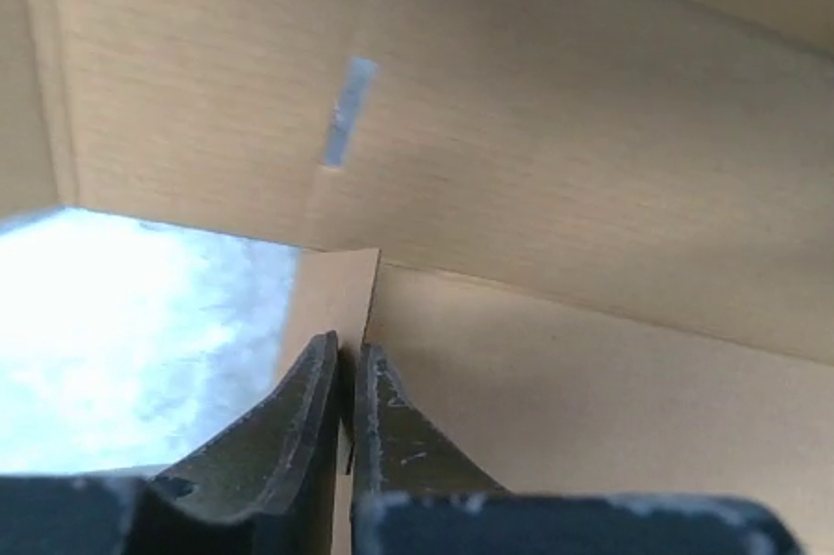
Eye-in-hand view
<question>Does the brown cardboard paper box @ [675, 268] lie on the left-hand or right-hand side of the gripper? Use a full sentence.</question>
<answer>To line up with the brown cardboard paper box, the gripper must shift right.</answer>
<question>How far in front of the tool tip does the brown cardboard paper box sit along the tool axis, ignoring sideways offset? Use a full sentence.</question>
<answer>The along-axis distance from the fingertips to the brown cardboard paper box works out to 3.1 cm.</answer>
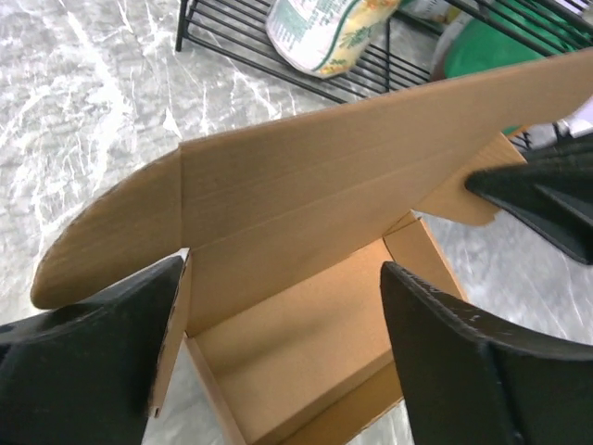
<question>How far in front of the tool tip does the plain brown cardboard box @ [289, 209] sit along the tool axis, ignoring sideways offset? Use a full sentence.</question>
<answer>The along-axis distance from the fingertips to the plain brown cardboard box works out to 1.4 cm.</answer>
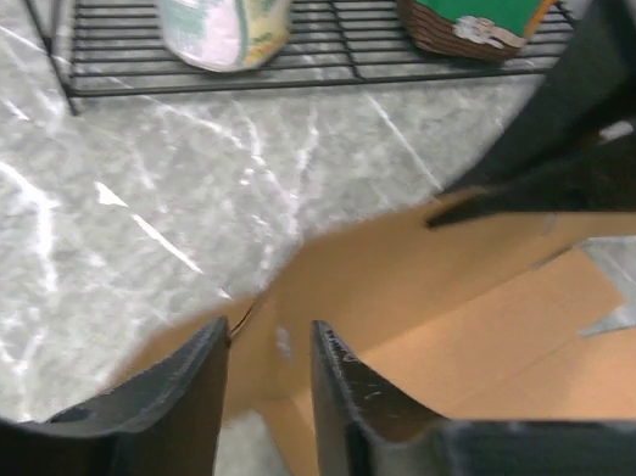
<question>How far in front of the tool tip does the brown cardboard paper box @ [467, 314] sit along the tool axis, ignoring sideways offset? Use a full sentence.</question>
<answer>The along-axis distance from the fingertips to the brown cardboard paper box works out to 8.5 cm.</answer>
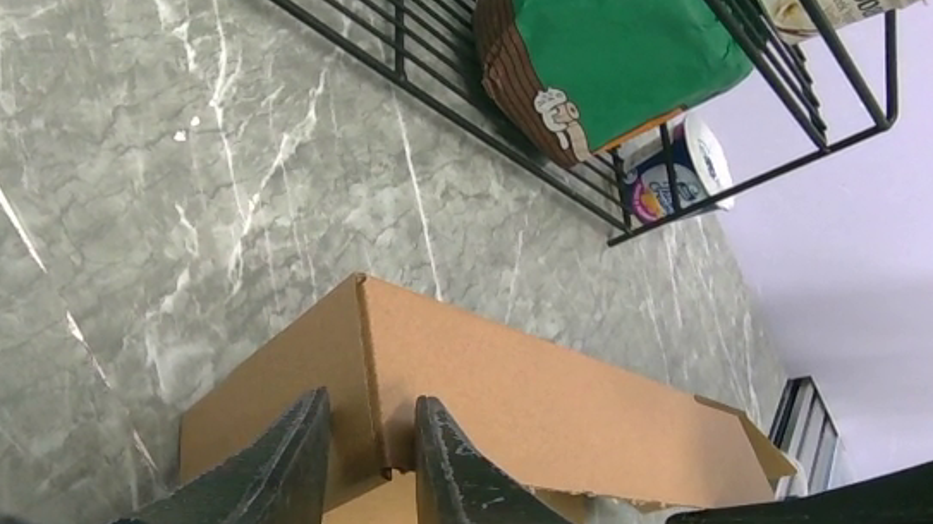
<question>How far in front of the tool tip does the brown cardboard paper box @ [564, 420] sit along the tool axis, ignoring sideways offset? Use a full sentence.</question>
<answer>The along-axis distance from the fingertips to the brown cardboard paper box works out to 2.4 cm.</answer>
